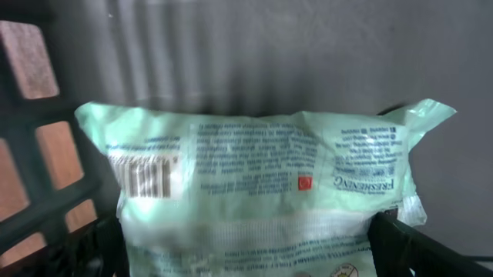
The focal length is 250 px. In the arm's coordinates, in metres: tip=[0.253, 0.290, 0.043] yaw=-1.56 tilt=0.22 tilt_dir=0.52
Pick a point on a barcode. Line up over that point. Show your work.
Barcode: pixel (142, 176)
Where the gripper would land: (244, 227)
Offset right in the picture ≈ -0.036 m
Offset up in the picture ≈ 0.022 m
Picture right, in the arm's axes = (cos(yaw), sin(yaw)) = (cos(-1.56), sin(-1.56)) = (0.011, -1.000)
Picture up, in the arm's axes = (-sin(yaw), cos(yaw)) = (1.000, 0.011)
Move = offset right × picture right + offset up × picture up = -0.036 × (0.011, -1.000) + 0.022 × (1.000, 0.011) = (0.022, 0.036) m
Target = tip + move = (0.253, 0.290) + (0.022, 0.036) = (0.275, 0.326) m
Distance to move = √(0.022² + 0.036²) = 0.042 m
Lined up before moving (within 0.02 m)? 0.042 ≥ 0.02, so no
